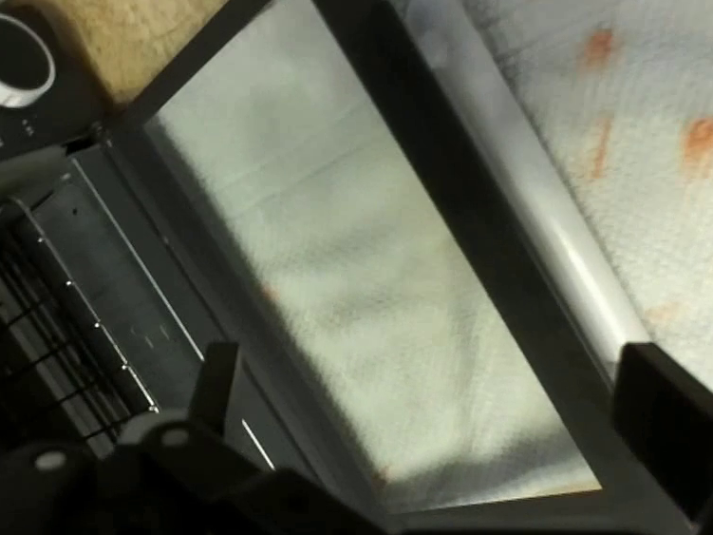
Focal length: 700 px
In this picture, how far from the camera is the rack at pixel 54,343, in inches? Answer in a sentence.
The camera is 16.6 in from the rack at pixel 54,343.
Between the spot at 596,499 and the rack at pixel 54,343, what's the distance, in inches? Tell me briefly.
Somewhere around 12.5 in.
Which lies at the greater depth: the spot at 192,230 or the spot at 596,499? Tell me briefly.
Probably the spot at 192,230.
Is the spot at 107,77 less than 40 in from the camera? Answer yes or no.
yes
